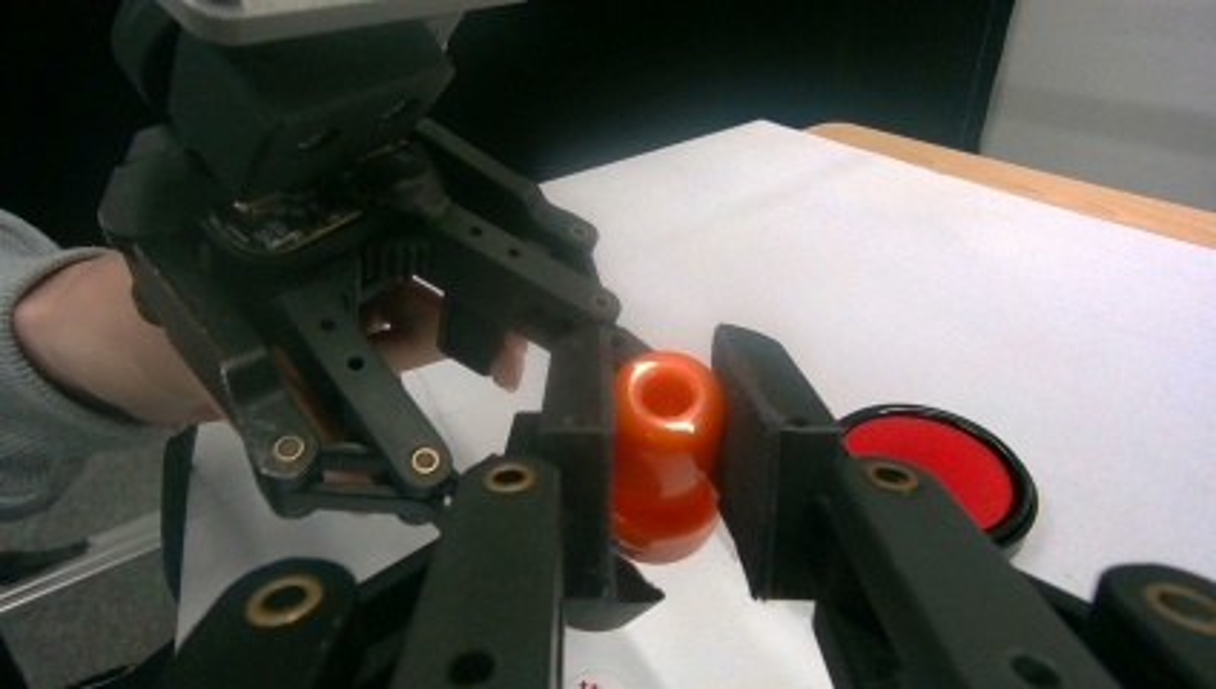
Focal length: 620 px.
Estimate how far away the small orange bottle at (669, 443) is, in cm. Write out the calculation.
Real size ~ 3.2 cm
Endpoints: (669, 354), (669, 561)
Apparent size = 561 - 354 = 207 px
Distance from the camera = focal length * real size / apparent size = 620 * 3.2 / 207 = 9.6 cm
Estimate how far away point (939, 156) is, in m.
0.522
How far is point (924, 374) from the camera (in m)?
0.270
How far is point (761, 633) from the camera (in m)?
0.184
